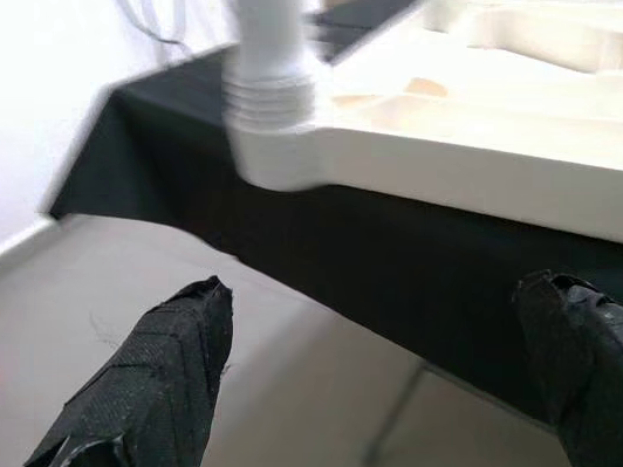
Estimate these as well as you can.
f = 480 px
1. What distance separates pixel [204, 419] from the camera? (in cm) Number only.
8.5
2. Determine the distance from pixel [144, 111] to pixel [315, 182]. (in cm) Number only.
15.6
3. How far away from the viewer does pixel [610, 364] sit? (in cm) Number only.
6.8
4. How far does pixel [607, 238] lie from the point of view of this shot? (in cm) Number only.
17.1
5. Which has the larger distance to the camera, pixel [144, 111] or pixel [271, 134]?
pixel [144, 111]
6. Depth to pixel [459, 228], please. (in cm) Number only.
19.6
7. From the camera, how far is pixel [315, 182]? (in cm) Number only.
21.9
